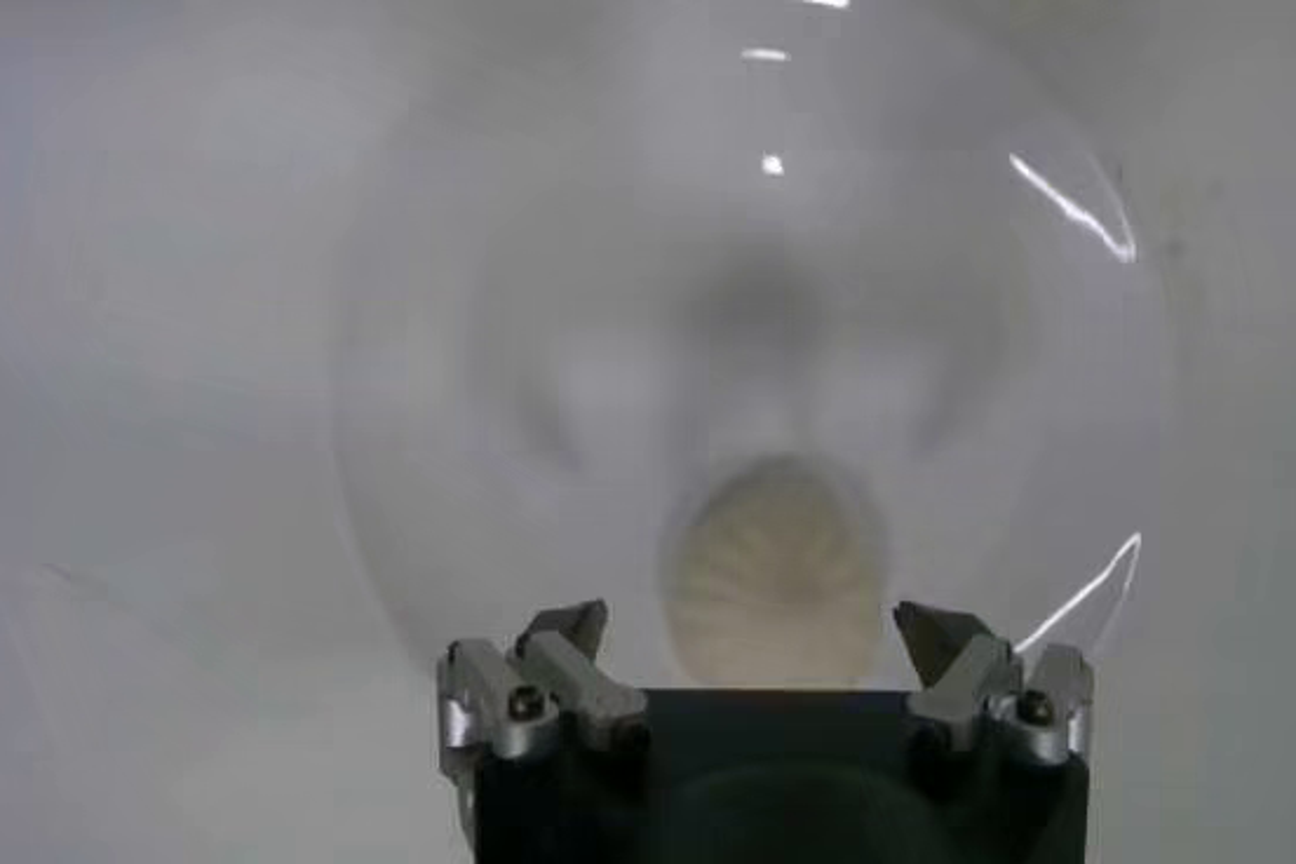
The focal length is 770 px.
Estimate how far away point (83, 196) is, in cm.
27.9
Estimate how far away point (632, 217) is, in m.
0.297
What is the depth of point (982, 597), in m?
0.312
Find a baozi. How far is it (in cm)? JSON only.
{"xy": [775, 571], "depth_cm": 29.9}
